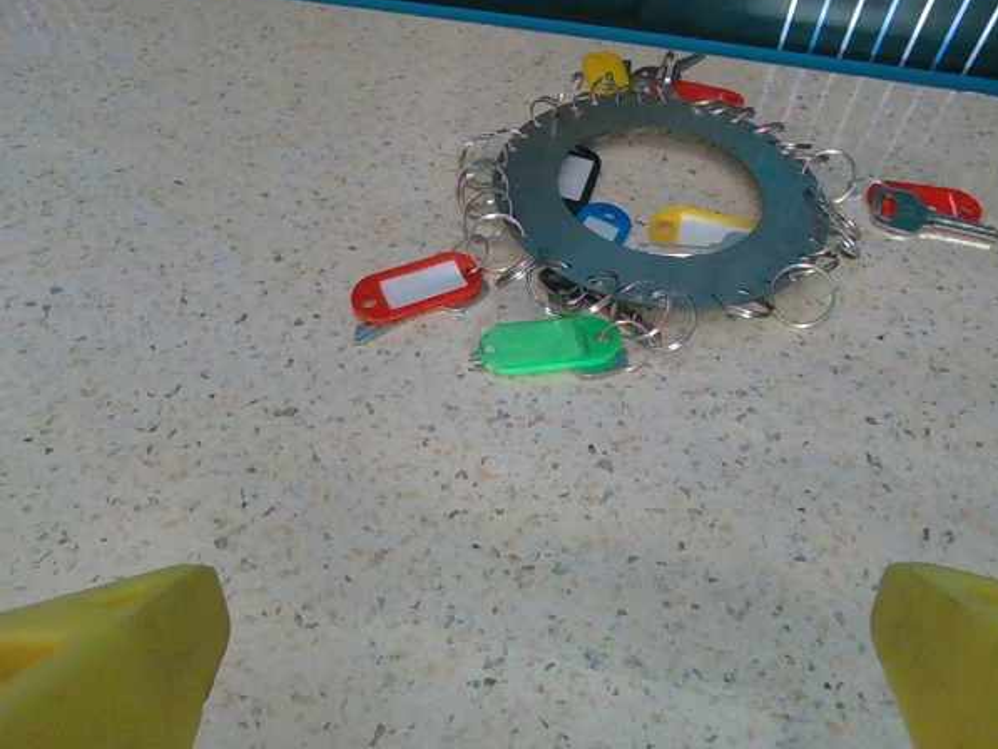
**Question:** Which horizontal direction in the frame leads the red tag at x=415, y=286 to the yellow tag at x=702, y=224?
**Answer:** right

**Question:** is the green tag at x=549, y=346 left or right of the yellow tag at x=702, y=224 in this picture?
**Answer:** left

**Question:** Up or down in the image: which way must the green tag at x=549, y=346 move to reach the yellow tag at x=702, y=224?
**Answer:** up

